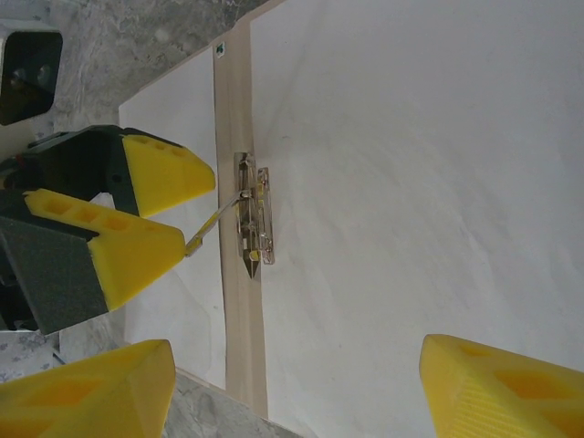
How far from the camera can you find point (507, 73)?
157 millimetres

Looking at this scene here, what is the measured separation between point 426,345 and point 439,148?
0.389 ft

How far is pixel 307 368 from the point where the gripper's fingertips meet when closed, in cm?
16.4

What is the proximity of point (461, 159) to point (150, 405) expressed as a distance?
163 mm

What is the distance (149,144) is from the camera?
22.8cm

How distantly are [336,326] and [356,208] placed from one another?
7.6 centimetres

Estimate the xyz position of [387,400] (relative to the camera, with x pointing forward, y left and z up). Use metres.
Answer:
(0.202, -0.054, -0.103)

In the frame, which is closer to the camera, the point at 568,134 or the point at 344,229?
the point at 568,134

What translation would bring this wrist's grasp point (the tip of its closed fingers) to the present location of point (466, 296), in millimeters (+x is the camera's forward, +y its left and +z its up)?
(78, -83, -2)

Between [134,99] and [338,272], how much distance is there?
1.137 ft

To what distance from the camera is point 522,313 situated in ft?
0.510

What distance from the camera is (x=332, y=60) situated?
223mm

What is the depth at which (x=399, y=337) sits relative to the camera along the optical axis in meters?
0.196

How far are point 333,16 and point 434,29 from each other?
70mm

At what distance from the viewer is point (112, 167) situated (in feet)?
0.752

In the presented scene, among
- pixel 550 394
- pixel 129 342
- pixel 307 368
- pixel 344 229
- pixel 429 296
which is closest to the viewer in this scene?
pixel 550 394

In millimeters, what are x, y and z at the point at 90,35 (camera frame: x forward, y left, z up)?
(524, 301, 274)

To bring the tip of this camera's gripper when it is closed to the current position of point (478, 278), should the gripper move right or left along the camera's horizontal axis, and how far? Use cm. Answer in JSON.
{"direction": "right", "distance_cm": 8.7}

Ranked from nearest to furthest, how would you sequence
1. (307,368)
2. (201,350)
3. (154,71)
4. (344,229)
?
(344,229)
(307,368)
(201,350)
(154,71)

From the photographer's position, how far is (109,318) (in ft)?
1.629

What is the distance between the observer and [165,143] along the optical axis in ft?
0.780

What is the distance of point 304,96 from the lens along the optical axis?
9.40 inches

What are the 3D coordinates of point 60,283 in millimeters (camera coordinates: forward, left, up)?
(140, 92, -25)

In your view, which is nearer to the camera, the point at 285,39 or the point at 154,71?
the point at 285,39

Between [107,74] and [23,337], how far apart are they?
539 mm

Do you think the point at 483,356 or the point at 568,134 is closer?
the point at 483,356

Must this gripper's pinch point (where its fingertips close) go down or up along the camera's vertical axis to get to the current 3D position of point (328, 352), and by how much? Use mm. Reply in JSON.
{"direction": "down", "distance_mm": 51}
